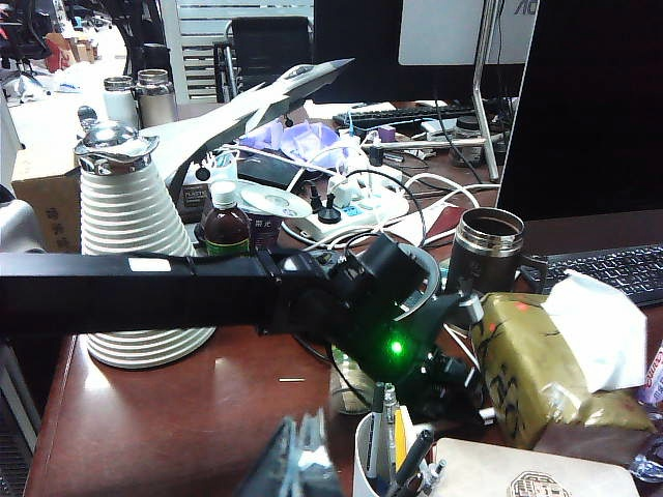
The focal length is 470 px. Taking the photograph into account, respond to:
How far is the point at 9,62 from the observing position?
4064 millimetres

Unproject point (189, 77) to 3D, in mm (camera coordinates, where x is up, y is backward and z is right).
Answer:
(941, -2621, -821)

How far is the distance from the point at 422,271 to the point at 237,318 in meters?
0.170

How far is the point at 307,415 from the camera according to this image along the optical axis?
51.8cm

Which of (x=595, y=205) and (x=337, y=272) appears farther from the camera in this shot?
(x=595, y=205)

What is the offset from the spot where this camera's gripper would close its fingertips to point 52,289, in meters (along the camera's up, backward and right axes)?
(0.010, -0.203, -0.171)

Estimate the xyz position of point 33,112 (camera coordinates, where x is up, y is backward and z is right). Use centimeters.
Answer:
(97.0, -340.2, -218.7)

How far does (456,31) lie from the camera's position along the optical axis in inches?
40.58

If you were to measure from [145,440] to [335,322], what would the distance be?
25.1 centimetres

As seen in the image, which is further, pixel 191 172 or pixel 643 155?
pixel 191 172

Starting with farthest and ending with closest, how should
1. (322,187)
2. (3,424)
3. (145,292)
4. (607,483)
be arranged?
1. (322,187)
2. (3,424)
3. (607,483)
4. (145,292)

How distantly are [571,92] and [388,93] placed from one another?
577mm

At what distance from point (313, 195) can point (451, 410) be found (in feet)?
1.609

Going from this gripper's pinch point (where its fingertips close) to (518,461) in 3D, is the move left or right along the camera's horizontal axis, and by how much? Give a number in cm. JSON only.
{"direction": "right", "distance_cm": 15.3}

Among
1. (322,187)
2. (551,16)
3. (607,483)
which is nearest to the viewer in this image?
(607,483)

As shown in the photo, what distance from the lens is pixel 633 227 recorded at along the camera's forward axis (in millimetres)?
687

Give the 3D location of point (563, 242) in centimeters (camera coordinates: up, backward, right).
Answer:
(0.6, -67.2, 32.1)

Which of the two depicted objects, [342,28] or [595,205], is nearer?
[595,205]

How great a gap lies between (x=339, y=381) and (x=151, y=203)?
292 mm

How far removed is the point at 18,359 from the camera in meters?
0.547

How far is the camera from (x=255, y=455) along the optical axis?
0.477m

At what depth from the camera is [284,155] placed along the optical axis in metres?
1.066

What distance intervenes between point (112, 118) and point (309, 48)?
1875 millimetres

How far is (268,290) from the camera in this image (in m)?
0.370

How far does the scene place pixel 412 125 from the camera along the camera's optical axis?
1315mm

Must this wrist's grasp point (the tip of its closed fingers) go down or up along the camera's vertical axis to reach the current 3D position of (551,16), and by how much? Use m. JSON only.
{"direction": "up", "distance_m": 0.285}

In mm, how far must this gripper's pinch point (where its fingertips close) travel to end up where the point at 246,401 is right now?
467
